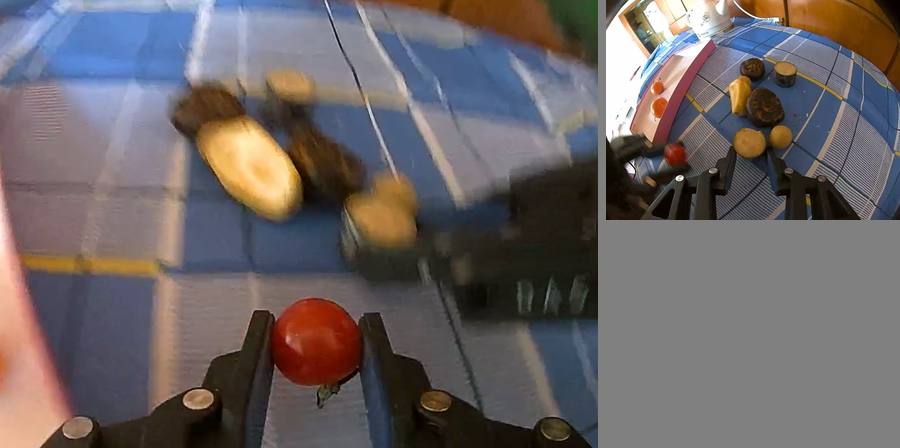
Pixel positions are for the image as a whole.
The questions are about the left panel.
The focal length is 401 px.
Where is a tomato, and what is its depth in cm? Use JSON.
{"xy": [316, 341], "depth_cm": 10.3}
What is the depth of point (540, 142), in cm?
32.2
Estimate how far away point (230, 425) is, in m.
0.070
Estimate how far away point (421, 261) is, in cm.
14.4
